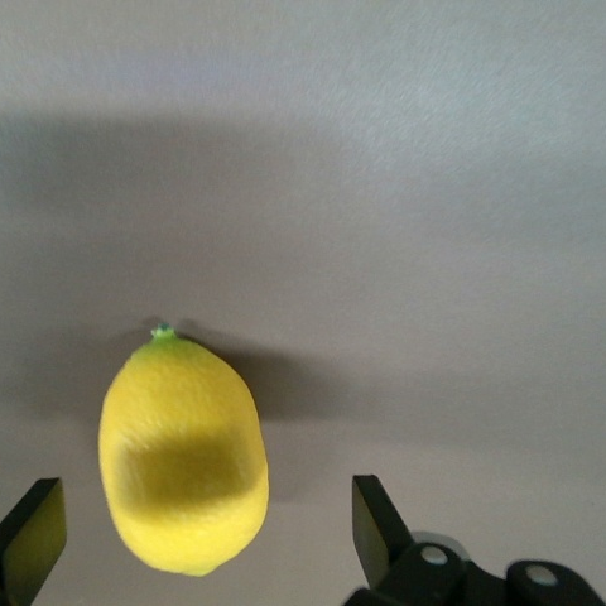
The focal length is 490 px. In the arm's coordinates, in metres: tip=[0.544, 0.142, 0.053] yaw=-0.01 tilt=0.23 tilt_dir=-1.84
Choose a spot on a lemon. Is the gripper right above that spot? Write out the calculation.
Lemon: at (181, 445)
Going straight down, the gripper lands at: (210, 475)
Offset right in the picture ≈ -0.010 m
Offset up in the picture ≈ 0.009 m
Picture right, in the arm's axes = (cos(yaw), sin(yaw)) = (cos(-0.01), sin(-0.01)) = (1.000, -0.010)
Picture up, in the arm's axes = (-sin(yaw), cos(yaw)) = (0.010, 1.000)
Move = offset right * picture right + offset up * picture up = -0.010 * (1.000, -0.010) + 0.009 * (0.010, 1.000) = (-0.010, 0.009) m
Target = tip + move = (0.544, 0.142) + (-0.010, 0.009) = (0.534, 0.151) m
Length of the move = sqrt((-0.010)^2 + 0.009^2) = 0.013 m
Lined up (within 0.02 m)? 0.013 < 0.02, so yes
